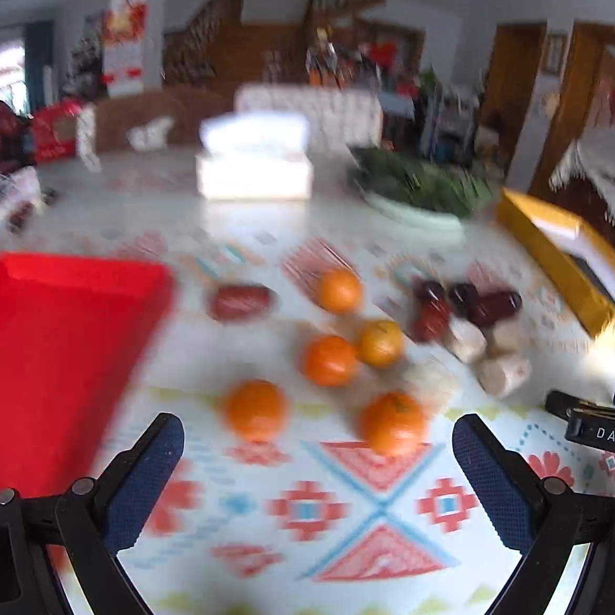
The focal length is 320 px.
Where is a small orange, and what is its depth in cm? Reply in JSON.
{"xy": [256, 405], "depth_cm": 16.0}
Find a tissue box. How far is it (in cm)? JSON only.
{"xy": [224, 177], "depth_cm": 35.9}
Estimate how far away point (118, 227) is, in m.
0.321
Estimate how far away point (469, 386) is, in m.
0.216
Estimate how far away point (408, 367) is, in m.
0.223
